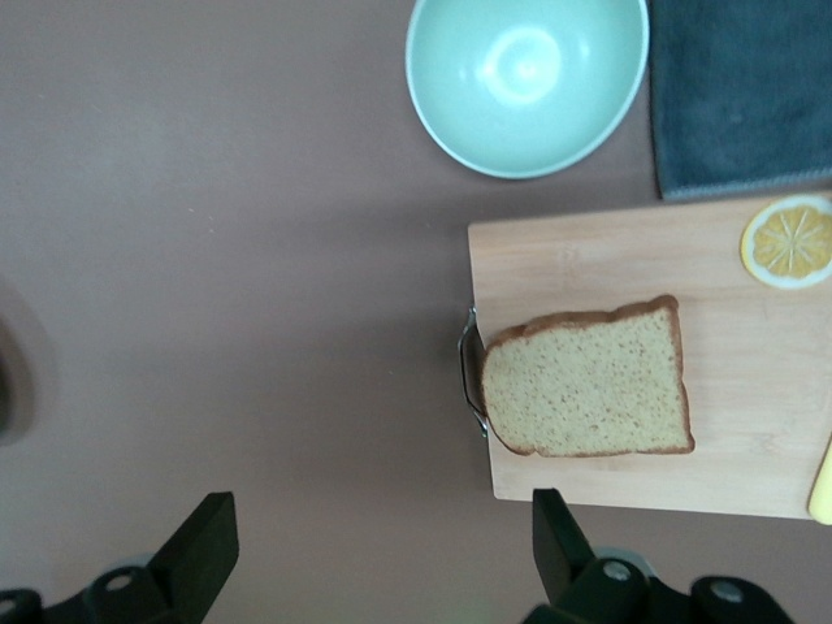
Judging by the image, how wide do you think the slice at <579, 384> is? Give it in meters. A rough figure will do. 0.14 m
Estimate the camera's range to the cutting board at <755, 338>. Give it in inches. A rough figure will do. 13 in
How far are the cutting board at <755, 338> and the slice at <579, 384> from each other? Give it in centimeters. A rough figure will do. 12 cm
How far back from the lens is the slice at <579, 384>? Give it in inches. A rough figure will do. 14 in
